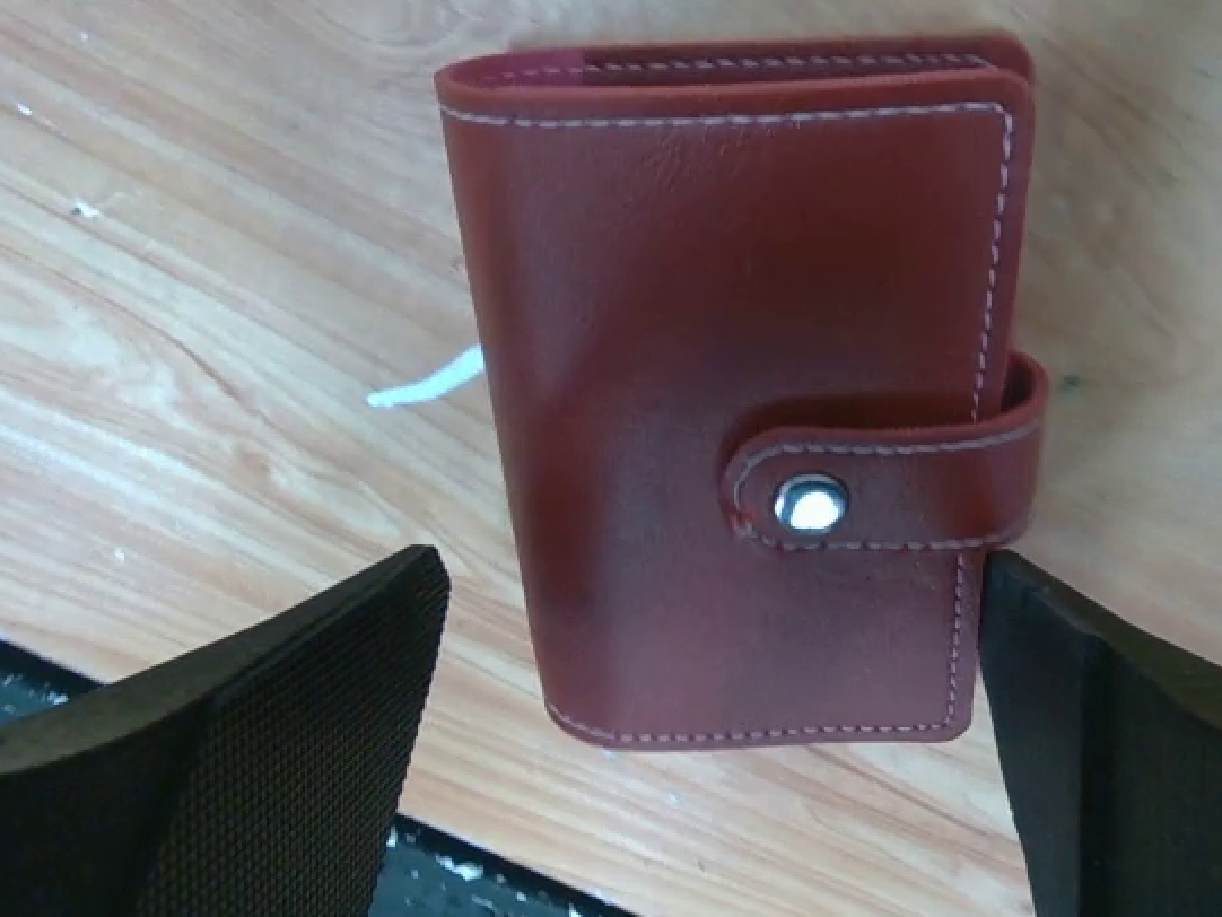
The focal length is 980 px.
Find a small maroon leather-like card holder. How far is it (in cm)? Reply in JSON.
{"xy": [739, 204], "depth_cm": 10.8}
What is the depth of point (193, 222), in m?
0.15
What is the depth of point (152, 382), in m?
0.17
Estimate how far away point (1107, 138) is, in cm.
12.7
